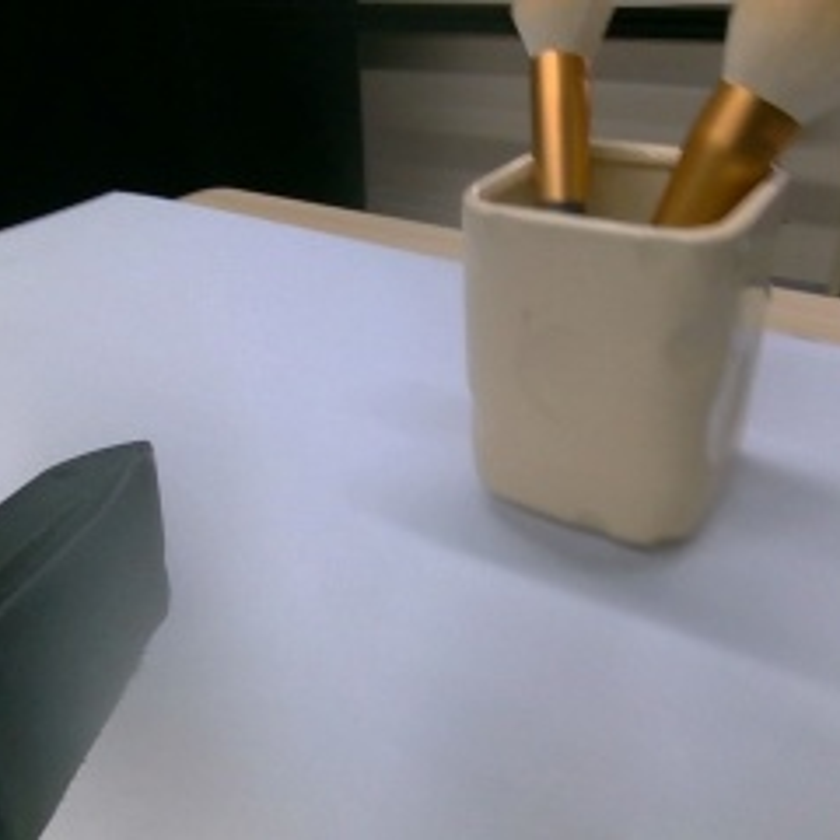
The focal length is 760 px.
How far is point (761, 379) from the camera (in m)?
0.33
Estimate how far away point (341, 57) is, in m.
1.32
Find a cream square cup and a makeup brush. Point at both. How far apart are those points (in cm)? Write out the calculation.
Cream square cup: at (614, 302), depth ~ 20.0 cm
Makeup brush: at (810, 47), depth ~ 19.8 cm
Offset across the image ~ 8.4 cm
Depth offset = 20.0 - 19.8 = 0.2 cm
Total distance = sqrt(offset across the image**2 + depth offset**2) = sqrt(8.4**2 + 0.2**2) = 8.4 cm
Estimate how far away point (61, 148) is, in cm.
111.9
